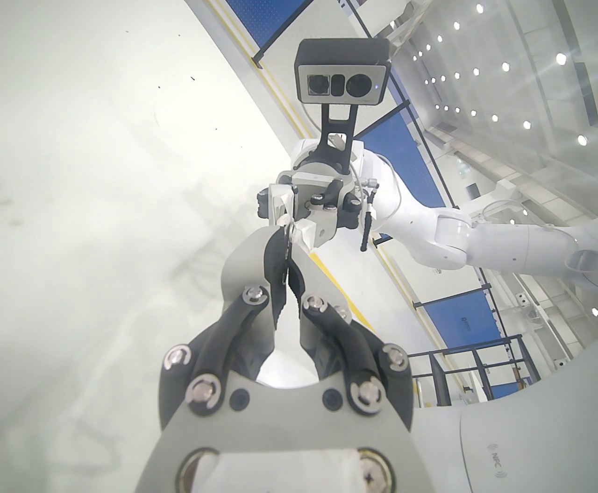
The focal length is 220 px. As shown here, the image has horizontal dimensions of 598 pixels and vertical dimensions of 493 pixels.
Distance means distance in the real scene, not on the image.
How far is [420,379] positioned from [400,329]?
2.091ft

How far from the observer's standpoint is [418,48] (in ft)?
17.581

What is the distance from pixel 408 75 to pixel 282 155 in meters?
7.531

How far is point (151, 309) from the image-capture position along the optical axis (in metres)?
0.202

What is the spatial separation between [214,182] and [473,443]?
52.4cm

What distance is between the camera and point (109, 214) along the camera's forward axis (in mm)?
201

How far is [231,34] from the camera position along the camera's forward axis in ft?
7.890

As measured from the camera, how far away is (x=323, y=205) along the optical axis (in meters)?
0.179

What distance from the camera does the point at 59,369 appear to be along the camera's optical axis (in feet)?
0.456

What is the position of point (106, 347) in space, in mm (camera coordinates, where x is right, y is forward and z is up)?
(-143, 166, -79)

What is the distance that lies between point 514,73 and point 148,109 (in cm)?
637.1

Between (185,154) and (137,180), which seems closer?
(137,180)

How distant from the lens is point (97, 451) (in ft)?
0.450

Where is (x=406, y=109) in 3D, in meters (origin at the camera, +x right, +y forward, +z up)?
(1.275, 2.369, 1.506)

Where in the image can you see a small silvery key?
(289, 231)

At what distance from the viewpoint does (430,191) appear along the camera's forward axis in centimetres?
278.5

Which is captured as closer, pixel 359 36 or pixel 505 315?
pixel 359 36

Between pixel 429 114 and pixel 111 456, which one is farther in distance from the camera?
pixel 429 114
